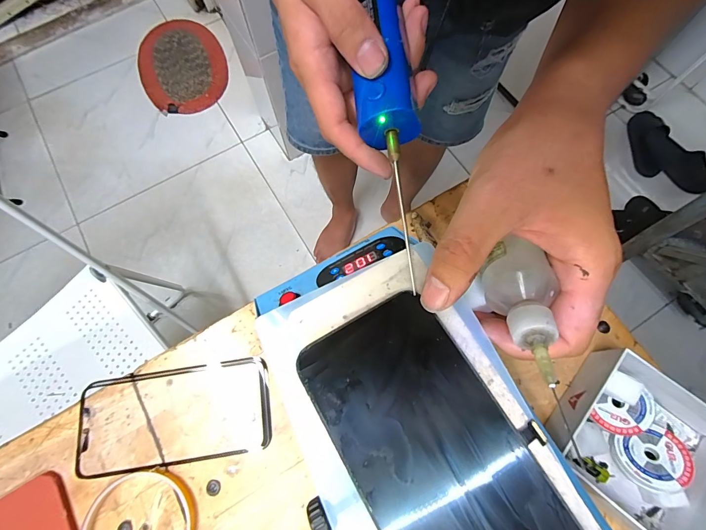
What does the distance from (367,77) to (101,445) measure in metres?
0.346

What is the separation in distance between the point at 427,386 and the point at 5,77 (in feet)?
5.941

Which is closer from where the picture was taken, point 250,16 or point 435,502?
point 435,502

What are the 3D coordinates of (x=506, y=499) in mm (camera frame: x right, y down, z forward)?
(67, 103, 152)

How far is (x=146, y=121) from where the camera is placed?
1.226 metres

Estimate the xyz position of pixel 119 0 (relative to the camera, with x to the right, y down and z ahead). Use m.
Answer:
(-0.901, -1.020, 1.341)

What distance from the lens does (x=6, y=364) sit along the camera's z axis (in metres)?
0.586

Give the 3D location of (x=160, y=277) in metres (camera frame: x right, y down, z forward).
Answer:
(-0.584, 0.037, 1.056)

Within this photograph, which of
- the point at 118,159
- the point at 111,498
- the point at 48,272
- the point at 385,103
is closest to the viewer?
the point at 385,103

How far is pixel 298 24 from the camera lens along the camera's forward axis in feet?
0.665

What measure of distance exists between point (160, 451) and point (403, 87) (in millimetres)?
326

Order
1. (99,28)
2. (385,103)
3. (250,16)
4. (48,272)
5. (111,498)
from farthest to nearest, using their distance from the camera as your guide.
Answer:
(99,28)
(48,272)
(250,16)
(111,498)
(385,103)

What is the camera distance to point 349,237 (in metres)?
1.071

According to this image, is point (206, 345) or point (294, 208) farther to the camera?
point (294, 208)

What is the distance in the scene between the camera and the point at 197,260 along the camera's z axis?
3.550ft

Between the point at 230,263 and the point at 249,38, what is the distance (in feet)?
1.997

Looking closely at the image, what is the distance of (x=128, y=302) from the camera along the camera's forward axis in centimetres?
60.8

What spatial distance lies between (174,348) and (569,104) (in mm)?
339

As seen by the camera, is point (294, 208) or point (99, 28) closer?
point (294, 208)

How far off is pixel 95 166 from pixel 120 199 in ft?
0.567

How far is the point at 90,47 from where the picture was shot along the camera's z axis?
1296mm

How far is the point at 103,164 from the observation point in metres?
1.171

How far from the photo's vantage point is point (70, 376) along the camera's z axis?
58.3cm
